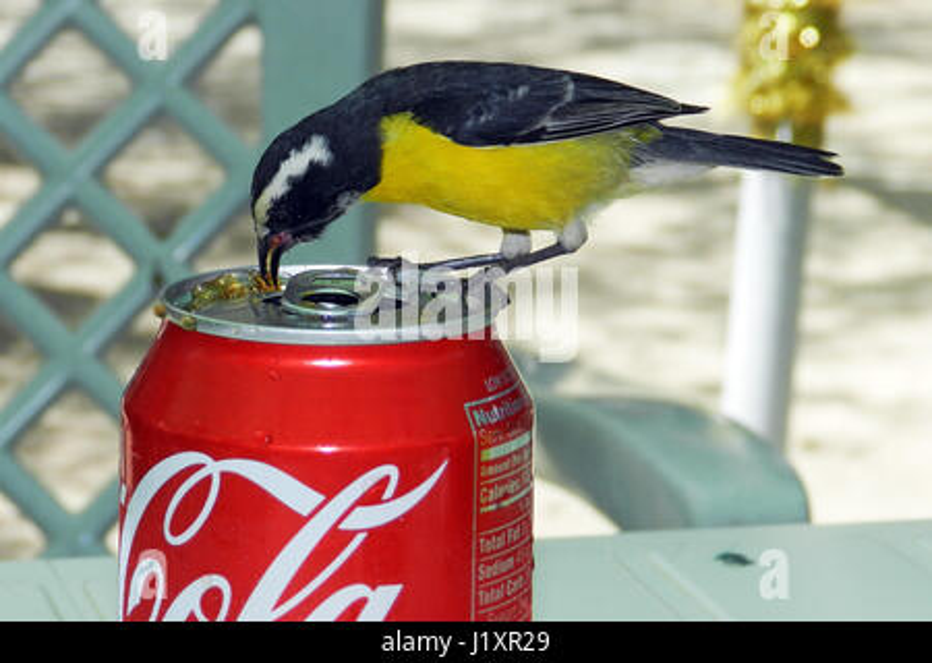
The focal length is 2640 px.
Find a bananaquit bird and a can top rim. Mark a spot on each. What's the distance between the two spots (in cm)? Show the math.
Bananaquit bird: at (489, 154), depth ≈ 44.8 cm
Can top rim: at (336, 307), depth ≈ 42.2 cm
Gap across the image ≈ 3.6 cm
Depth gap = 44.8 − 42.2 = 2.6 cm
Total distance = √(gap across the image² + depth gap²) = √(3.6² + 2.6²) = 4.4 cm
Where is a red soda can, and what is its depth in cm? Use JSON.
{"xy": [326, 454], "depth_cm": 41.0}
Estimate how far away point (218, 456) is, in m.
0.412
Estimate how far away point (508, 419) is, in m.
0.427
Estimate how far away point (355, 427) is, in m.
0.414
